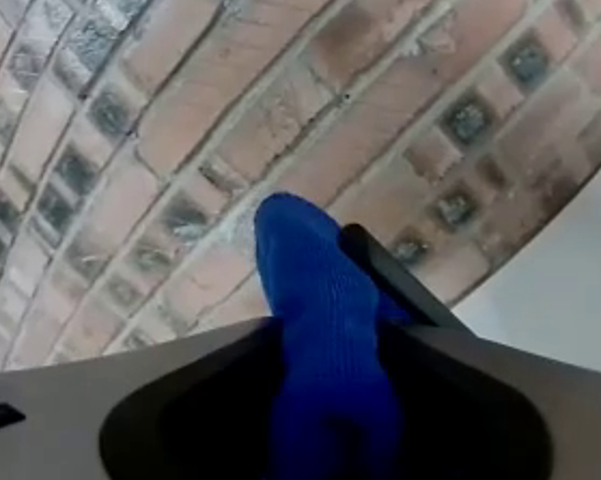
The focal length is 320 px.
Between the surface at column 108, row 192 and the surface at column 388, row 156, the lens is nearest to the surface at column 388, row 156.
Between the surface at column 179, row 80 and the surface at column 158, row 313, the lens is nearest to the surface at column 179, row 80.
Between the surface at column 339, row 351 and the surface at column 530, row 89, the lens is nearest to the surface at column 339, row 351.
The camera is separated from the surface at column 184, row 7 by 23.6 centimetres.
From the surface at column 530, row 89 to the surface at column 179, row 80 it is 33.6 centimetres.
